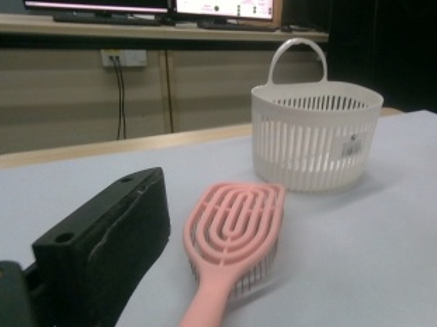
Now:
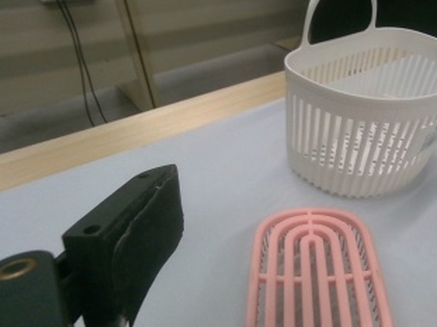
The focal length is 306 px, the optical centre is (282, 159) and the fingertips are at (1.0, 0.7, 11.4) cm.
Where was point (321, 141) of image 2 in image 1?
[274, 144]
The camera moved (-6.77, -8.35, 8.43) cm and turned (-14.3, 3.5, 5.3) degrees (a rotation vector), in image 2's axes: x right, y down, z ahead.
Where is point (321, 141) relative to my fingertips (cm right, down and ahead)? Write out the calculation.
Same point in image 1: (274, 144)
Lens distortion: small
Without the rotation = (274, 144) rotated by (14.3, -3.5, -5.3) degrees = (249, 66)
Parallax in y = 66 − 141 = -75 px
Pixels from centre = 66 − 159 = -93 px
Depth = (focal length × move down − pixels from centre × move ahead) / parallax = (306 × (-8.35) − (-93) × 8.43) / (-75) = (-2555.1 − (-783.99)) / (-75) = -1771.11 / (-75) = 23.6 cm
Right of the camera = (x − centre x) × depth / focal length = (321 − 282) × 23.6 / 306 = 3.0 cm
Down from the camera = (y − centre y) × depth / focal length = (141 − 159) × 23.6 / 306 = -1.4 cm
From the fingertips = (right, down, depth) − fingertips = (3.0, -1.4, 23.6) − (1.0, 0.7, 11.4) = (2.0, -2.1, 12.2) cm
Would closing now pinch that exact spot? no
